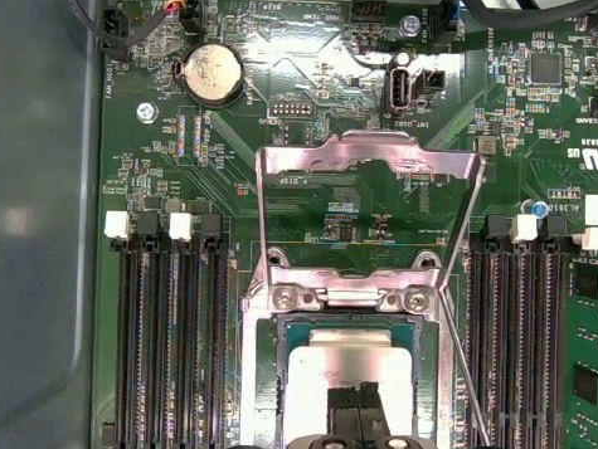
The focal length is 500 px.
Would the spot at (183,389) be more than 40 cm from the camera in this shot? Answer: No
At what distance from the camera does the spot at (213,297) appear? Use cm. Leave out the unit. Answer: 17.9
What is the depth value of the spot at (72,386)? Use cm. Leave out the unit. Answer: 17.2
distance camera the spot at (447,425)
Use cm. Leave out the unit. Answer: 17.9
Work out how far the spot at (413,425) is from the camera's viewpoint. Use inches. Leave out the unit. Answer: 7.0
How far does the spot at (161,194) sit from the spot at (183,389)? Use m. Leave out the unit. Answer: 0.069
